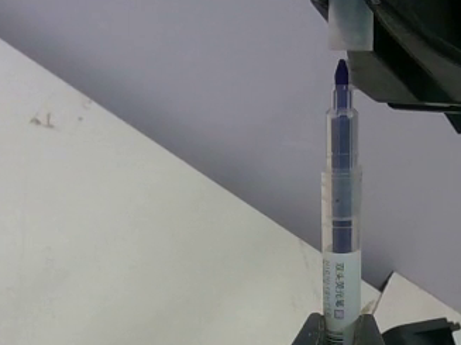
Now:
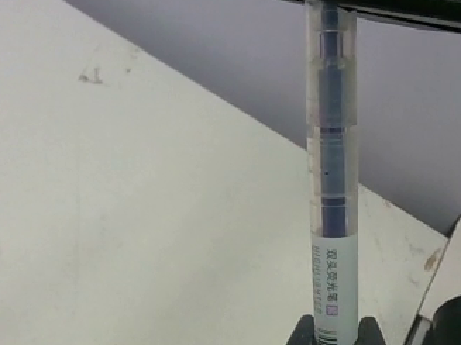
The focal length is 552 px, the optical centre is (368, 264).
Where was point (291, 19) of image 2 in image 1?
[242, 84]
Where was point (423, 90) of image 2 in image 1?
[361, 155]
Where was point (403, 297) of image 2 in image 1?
hidden
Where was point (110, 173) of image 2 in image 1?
[58, 209]
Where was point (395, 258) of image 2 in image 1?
hidden
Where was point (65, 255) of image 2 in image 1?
[7, 281]
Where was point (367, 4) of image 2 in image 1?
moved
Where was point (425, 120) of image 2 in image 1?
[361, 182]
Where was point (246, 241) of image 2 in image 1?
[189, 281]
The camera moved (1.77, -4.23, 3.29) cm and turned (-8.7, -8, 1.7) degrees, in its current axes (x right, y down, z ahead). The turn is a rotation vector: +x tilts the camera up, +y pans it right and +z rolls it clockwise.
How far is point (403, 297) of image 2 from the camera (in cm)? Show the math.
Match in image 1: hidden, so can't triangulate
Estimated depth ≈ 58.2 cm
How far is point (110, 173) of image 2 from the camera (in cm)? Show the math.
Match in image 1: (58, 209)
Lens distortion: small
Without the rotation = (58, 209) rotated by (8.7, 8, -1.7) degrees = (144, 137)
Disparity in y = 137 - 173 = -36 px
Pixels from centre = 137 - 264 = -127 px
Depth = (focal length × move down - pixels from centre × move ahead) / disparity = (552 × (-4.23) - (-127) × 3.29) / (-36) = (-2334.96 - (-417.83)) / (-36) = -1917.13 / (-36) = 53.3 cm
